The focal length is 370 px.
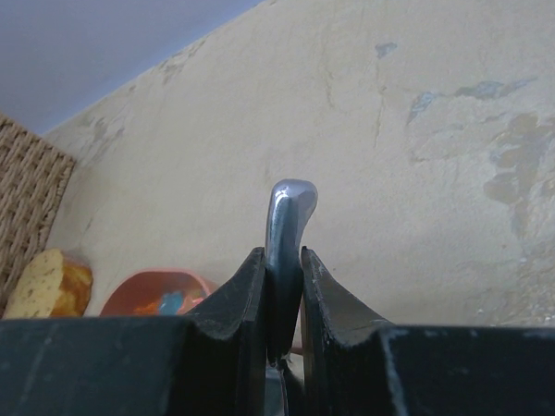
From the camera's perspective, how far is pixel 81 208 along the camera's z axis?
414 mm

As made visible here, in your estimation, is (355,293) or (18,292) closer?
(355,293)

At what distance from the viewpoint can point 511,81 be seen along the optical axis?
21.6 cm

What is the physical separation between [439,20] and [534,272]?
7.90 inches

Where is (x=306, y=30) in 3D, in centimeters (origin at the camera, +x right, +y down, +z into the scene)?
(2.8, -17.3, 35.3)

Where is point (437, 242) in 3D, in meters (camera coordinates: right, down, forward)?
(0.087, 0.019, 0.195)

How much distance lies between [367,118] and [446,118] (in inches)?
2.13

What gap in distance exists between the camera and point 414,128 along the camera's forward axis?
0.236 m

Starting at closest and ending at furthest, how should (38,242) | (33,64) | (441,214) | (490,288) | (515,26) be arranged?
(490,288) < (441,214) < (515,26) < (38,242) < (33,64)

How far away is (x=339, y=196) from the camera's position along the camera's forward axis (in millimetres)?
241

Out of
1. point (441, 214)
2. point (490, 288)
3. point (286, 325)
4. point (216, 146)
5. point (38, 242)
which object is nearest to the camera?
point (286, 325)

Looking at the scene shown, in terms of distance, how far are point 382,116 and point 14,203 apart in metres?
0.390

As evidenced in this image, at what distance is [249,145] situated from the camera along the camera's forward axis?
31.4cm

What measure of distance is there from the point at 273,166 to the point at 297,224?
0.579ft

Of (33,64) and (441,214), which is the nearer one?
(441,214)

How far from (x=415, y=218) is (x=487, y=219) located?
3.7cm

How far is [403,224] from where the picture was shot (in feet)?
0.686

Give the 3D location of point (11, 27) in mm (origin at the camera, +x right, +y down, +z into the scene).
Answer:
(-337, -229, 471)

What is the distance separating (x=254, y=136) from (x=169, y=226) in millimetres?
108

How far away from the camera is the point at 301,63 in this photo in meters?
0.332

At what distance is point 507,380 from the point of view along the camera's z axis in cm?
3.0

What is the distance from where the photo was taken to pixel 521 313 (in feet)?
0.525

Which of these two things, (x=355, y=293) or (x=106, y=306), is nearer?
(x=355, y=293)
